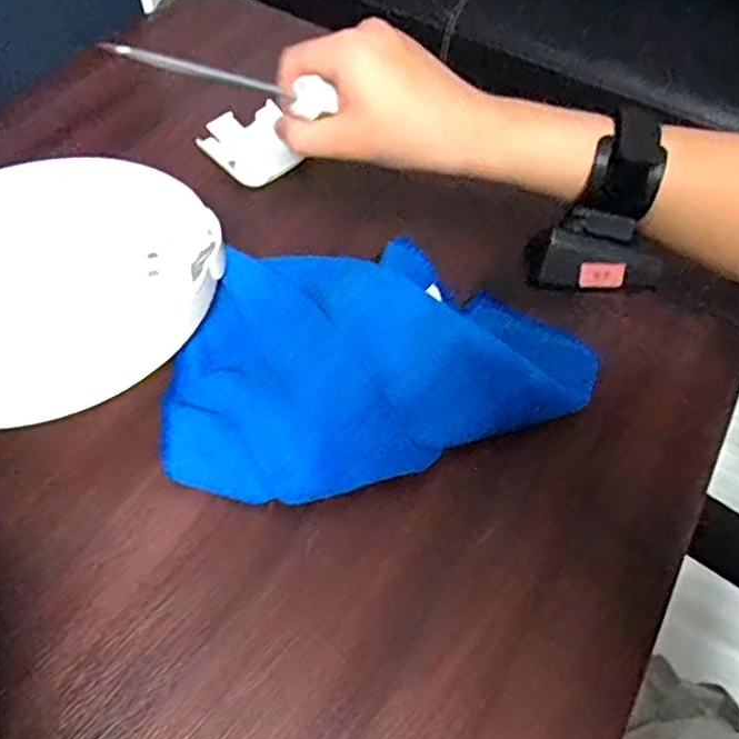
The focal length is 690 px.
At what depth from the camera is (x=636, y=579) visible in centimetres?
40.1

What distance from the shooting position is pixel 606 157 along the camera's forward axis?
355mm

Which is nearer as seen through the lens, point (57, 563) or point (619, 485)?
point (57, 563)

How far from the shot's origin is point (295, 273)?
0.437 meters

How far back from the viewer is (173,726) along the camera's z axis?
320 mm

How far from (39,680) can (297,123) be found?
0.310 meters

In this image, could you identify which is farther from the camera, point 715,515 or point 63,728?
point 715,515

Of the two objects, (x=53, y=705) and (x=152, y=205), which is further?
(x=152, y=205)

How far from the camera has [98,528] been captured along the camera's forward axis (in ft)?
1.238

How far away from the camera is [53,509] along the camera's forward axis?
0.382 m

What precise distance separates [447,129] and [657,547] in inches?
10.61

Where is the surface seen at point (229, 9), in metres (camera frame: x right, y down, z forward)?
(-0.135, -0.347, 0.667)

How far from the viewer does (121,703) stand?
1.064ft

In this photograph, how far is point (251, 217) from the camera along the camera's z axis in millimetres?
538

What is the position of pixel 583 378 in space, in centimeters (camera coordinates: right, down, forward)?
(13.2, 0.5, 42.7)

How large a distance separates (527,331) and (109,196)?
0.928 ft

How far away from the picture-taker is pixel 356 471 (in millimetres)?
379

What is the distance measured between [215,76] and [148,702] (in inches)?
12.01

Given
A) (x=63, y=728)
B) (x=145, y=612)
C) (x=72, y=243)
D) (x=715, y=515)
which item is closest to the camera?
(x=63, y=728)

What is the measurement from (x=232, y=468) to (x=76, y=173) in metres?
0.236

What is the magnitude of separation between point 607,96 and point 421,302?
111.8 cm

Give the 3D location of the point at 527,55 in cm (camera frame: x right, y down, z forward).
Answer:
(32.9, -65.5, 144.4)

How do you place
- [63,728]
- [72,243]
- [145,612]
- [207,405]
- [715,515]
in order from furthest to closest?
[715,515]
[72,243]
[207,405]
[145,612]
[63,728]
